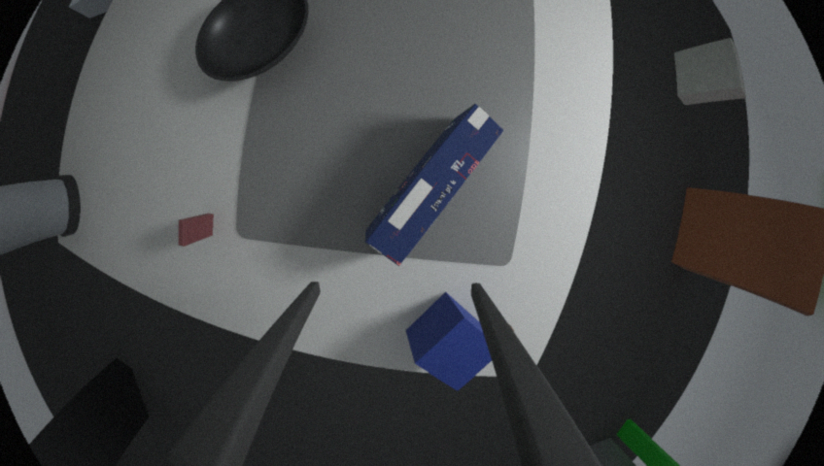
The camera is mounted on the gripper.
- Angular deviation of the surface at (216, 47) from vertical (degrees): 46
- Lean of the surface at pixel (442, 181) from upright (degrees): 90
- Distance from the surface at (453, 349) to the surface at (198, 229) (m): 0.25
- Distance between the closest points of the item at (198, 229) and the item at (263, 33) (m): 0.12
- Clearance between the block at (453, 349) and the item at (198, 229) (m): 0.22
